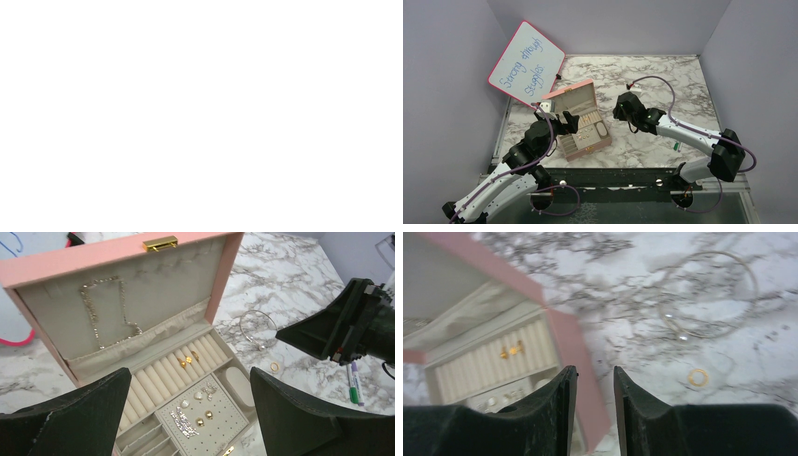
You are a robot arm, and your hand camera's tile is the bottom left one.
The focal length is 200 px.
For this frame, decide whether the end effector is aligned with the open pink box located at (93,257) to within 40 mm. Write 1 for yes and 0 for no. 0
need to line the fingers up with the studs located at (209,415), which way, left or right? right
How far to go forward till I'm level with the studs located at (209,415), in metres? 0.031 m
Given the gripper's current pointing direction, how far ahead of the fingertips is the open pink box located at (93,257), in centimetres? 6.5 cm
